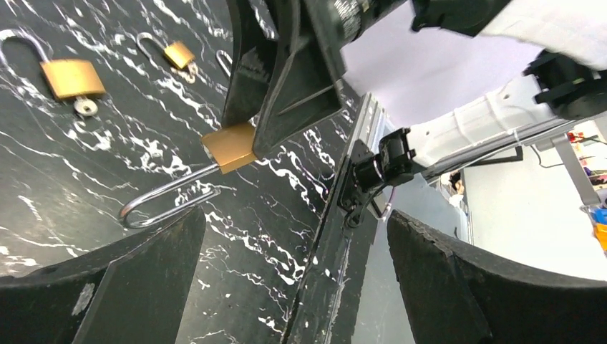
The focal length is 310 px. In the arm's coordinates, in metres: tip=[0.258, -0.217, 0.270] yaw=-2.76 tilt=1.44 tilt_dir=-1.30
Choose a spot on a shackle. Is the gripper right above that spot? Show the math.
Shackle: at (30, 39)
Going straight down, the gripper lands at: (132, 285)
Gap right in the image ≈ -0.164 m
Gap up in the image ≈ 0.227 m
Image right, in the arm's axes = (cos(yaw), sin(yaw)) = (cos(-2.76), sin(-2.76)) = (-0.928, -0.372)
Image up, in the arm's axes = (-sin(yaw), cos(yaw)) = (0.372, -0.928)
Move = gap right × image right + gap up × image up = -0.164 × (-0.928, -0.372) + 0.227 × (0.372, -0.928) = (0.237, -0.150) m
Target = tip + move = (0.258, -0.217) + (0.237, -0.150) = (0.495, -0.367) m
Length of the move = √(0.237² + (-0.150)²) = 0.280 m
Lined up (within 0.02 m)? 0.280 ≥ 0.02, so no
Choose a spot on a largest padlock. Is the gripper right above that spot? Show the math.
Largest padlock: at (72, 78)
Going straight down, the gripper lands at: (132, 285)
Gap right in the image ≈ -0.117 m
Gap up in the image ≈ 0.192 m
Image right, in the arm's axes = (cos(yaw), sin(yaw)) = (cos(-2.76), sin(-2.76)) = (-0.928, -0.372)
Image up, in the arm's axes = (-sin(yaw), cos(yaw)) = (0.372, -0.928)
Move = gap right × image right + gap up × image up = -0.117 × (-0.928, -0.372) + 0.192 × (0.372, -0.928) = (0.180, -0.135) m
Target = tip + move = (0.258, -0.217) + (0.180, -0.135) = (0.438, -0.352) m
Length of the move = √(0.180² + (-0.135)²) = 0.225 m
Lined up (within 0.02 m)? 0.225 ≥ 0.02, so no
